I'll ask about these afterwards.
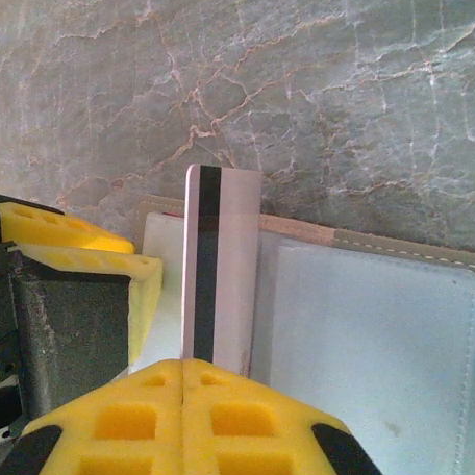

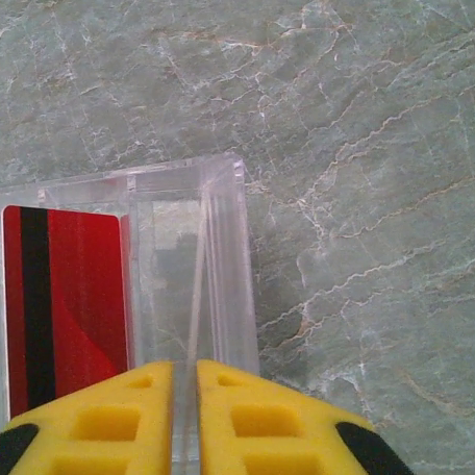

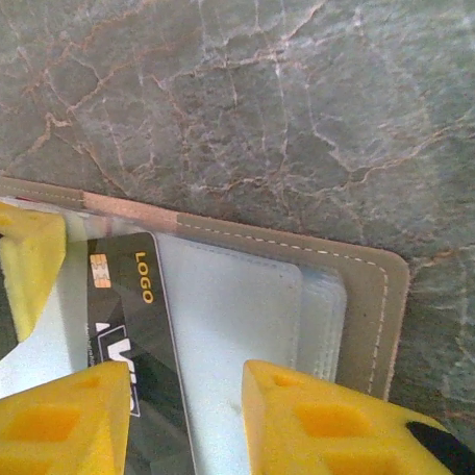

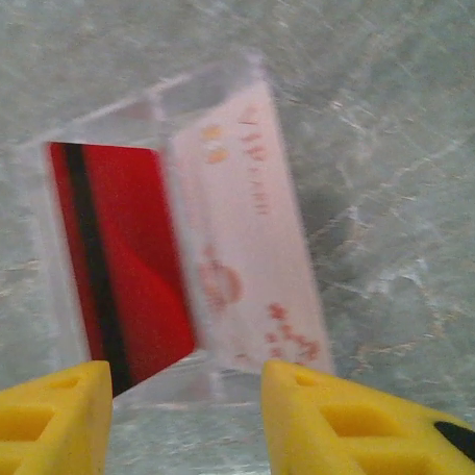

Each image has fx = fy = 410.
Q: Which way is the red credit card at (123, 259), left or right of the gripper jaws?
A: left
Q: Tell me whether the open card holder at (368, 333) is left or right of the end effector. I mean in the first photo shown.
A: right
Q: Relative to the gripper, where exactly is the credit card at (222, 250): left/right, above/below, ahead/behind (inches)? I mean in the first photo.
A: 0.4 right, then 0.5 up, then 1.4 forward
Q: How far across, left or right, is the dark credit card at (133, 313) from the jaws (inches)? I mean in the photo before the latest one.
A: 0.6 left
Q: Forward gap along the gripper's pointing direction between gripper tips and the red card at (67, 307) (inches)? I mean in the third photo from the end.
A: 1.7
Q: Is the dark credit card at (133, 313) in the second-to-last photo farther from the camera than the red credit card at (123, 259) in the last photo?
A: No
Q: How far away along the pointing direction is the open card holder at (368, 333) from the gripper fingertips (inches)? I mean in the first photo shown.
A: 0.9
